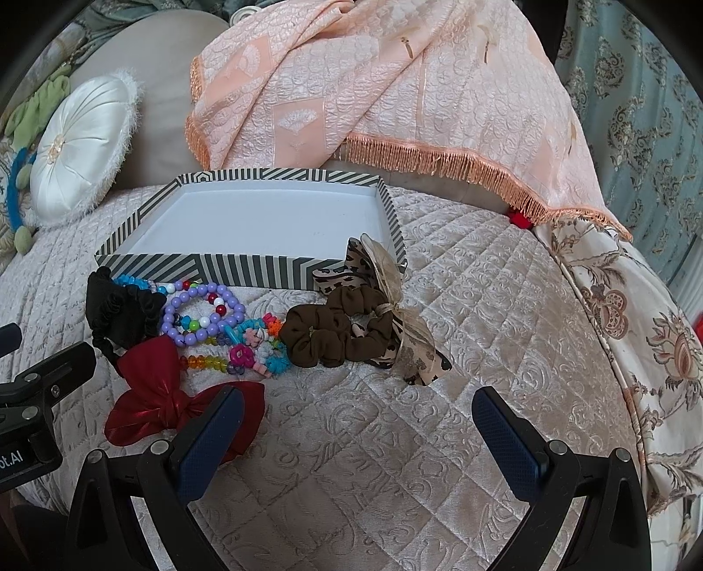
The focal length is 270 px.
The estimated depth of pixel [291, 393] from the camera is 17 centimeters.
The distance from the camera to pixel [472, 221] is 39 centimeters.
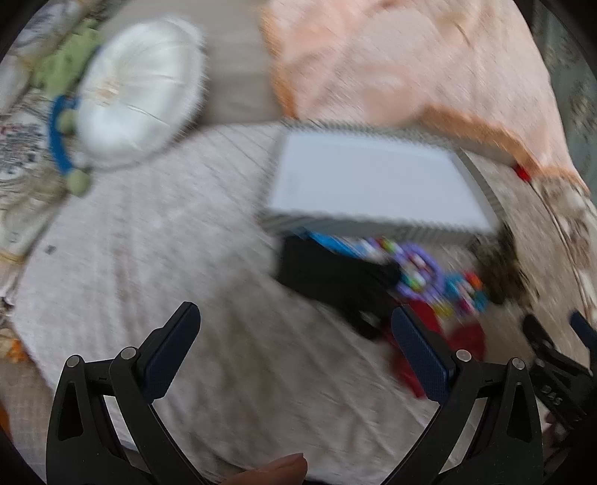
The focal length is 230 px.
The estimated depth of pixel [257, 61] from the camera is 38 centimeters.
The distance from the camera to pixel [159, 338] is 8 centimeters.
